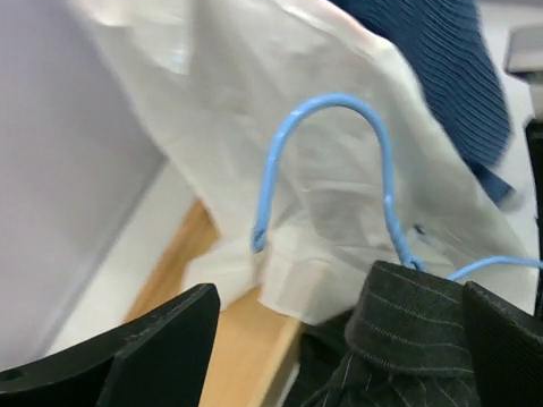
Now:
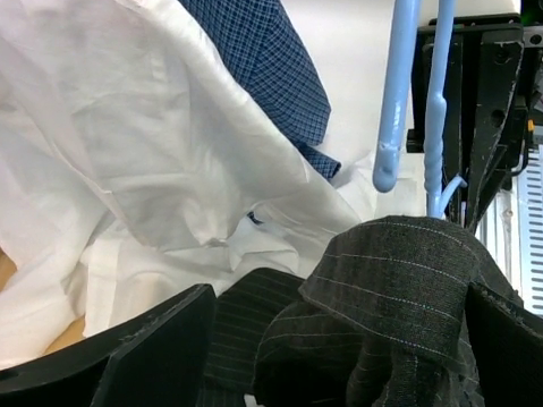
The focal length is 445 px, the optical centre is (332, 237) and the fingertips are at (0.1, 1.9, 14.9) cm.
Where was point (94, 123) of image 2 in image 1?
[309, 136]
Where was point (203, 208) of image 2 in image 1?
[379, 214]
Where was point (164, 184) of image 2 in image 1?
[351, 190]
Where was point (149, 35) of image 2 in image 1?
[368, 75]
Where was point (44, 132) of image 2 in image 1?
[264, 133]
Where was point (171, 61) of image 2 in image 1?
[380, 95]
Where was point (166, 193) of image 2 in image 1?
[350, 198]
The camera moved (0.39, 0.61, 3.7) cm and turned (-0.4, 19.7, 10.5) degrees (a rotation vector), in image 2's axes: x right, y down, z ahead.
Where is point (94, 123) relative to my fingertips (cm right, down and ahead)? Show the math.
Match in image 1: (309, 136)
Lens distortion: small, but the point shifts too little to triangulate reliably
Depth by eye ≈ 26.6 cm
Right of the camera ≈ -14.4 cm
Down from the camera ≈ -6.9 cm
From the fingertips = (right, down, depth) - fingertips = (-14.4, -6.9, 26.6) - (0.1, 1.9, 14.9) = (-14.5, -8.8, 11.7) cm
Would closing now pinch that exact spot? no
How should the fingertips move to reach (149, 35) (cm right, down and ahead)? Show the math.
Match in image 1: (368, 75)
Lens distortion: small
Corrected for the turn = (368, 75) rotated by (0.4, -19.7, -10.5) degrees = (180, 75)
Disparity in y = 75 - 35 = 40 px
Pixels from centre = 75 - 237 = -162 px
Depth = (focal length * move down - pixels from centre * move ahead) / disparity = (445 * 0.61 - (-162) * 3.7) / 40 = (271.45 - (-599.4)) / 40 = 870.85 / 40 = 21.8 cm
Right of the camera ≈ -9.1 cm
Down from the camera ≈ -10.0 cm
From the fingertips = (right, down, depth) - fingertips = (-9.1, -10.0, 21.8) - (0.1, 1.9, 14.9) = (-9.2, -11.9, 6.9) cm
Would closing now pinch that exact spot? no
